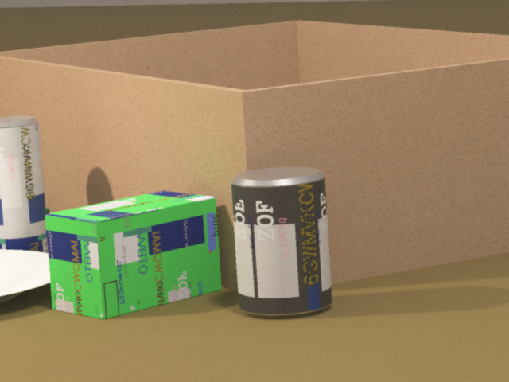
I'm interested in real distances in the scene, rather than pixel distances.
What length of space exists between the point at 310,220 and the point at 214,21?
3.14 m

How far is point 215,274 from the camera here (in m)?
1.68

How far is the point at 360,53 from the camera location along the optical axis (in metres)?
2.20

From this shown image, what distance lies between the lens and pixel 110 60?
221.2cm

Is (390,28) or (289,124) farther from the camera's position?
(390,28)

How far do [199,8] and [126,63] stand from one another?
2951mm

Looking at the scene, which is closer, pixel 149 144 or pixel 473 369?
pixel 473 369

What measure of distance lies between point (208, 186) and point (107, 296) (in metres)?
0.15

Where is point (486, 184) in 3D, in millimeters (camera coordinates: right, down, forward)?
(202, -6, 1750)

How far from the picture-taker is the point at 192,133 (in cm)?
171.3

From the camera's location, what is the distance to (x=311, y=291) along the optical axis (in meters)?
1.56

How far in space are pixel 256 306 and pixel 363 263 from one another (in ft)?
0.53

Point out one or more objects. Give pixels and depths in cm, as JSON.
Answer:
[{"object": "box", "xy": [133, 253], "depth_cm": 161.8}]

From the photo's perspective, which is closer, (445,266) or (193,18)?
(445,266)

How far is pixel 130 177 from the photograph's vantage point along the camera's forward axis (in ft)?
6.03

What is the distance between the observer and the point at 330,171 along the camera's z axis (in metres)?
1.67

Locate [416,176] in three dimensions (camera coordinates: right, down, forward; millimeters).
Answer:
(138, -13, 1713)

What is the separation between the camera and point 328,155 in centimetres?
166.9
